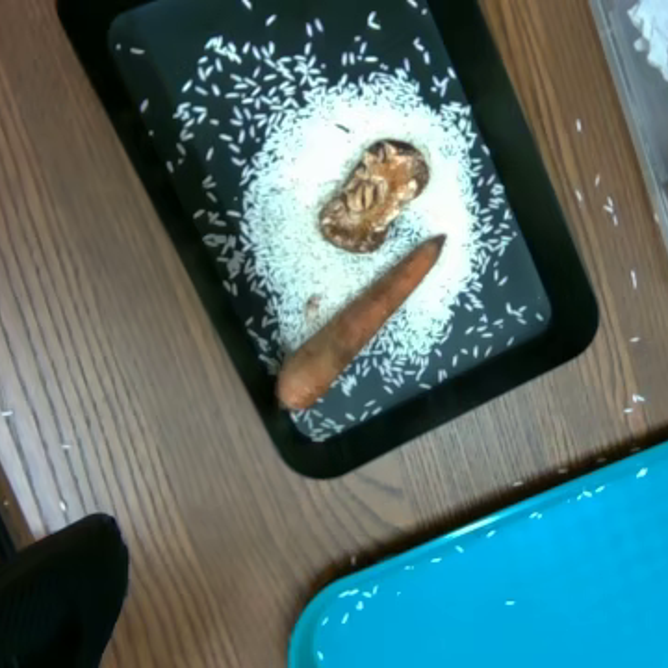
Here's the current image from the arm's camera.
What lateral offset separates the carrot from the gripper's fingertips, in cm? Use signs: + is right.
-4.6
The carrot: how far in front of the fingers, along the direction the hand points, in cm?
20.6
